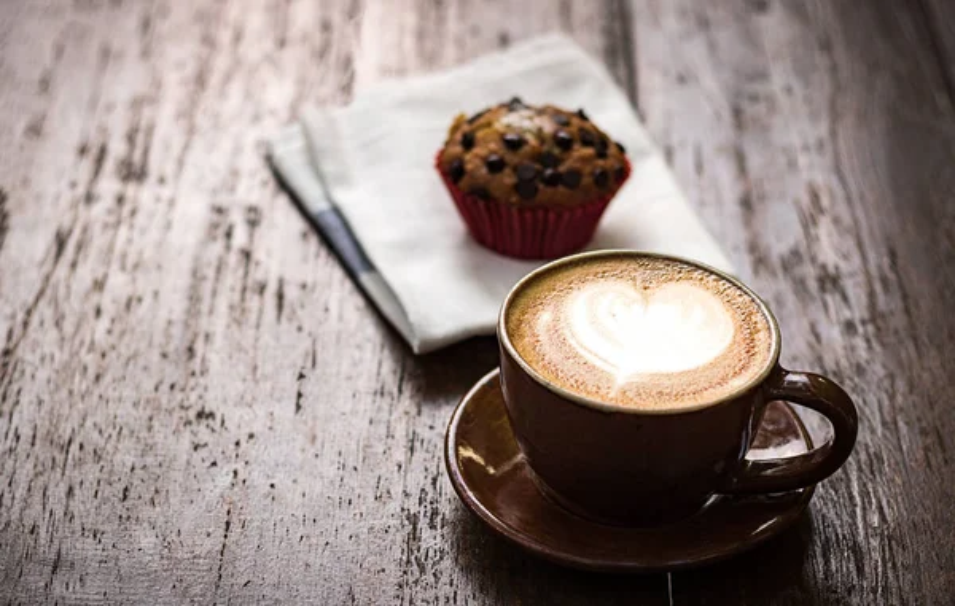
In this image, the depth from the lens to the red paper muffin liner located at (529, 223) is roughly 827 mm.
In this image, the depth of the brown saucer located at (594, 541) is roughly 638 mm.
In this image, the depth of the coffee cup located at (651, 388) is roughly 623 mm.
